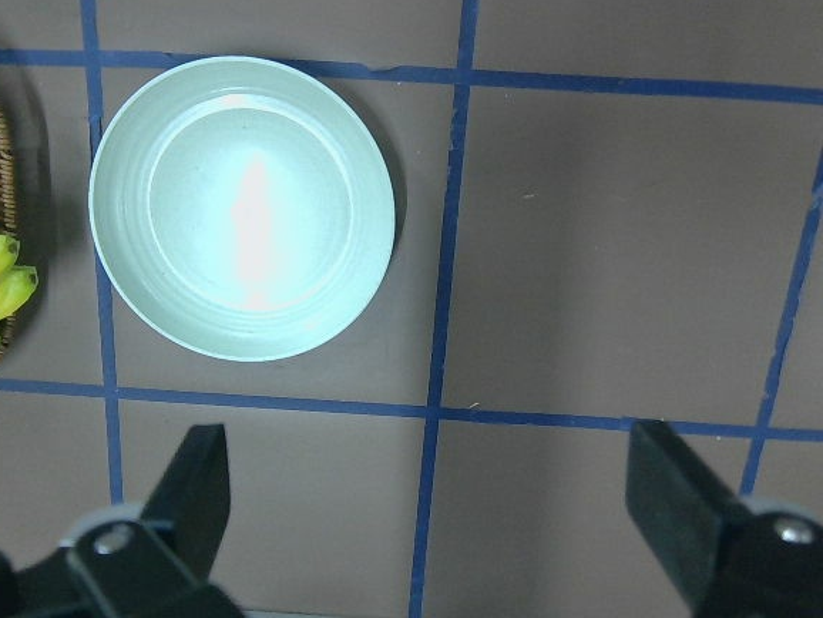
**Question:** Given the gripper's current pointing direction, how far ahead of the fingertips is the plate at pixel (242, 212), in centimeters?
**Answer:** 29.8

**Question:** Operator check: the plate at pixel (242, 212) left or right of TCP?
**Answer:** left

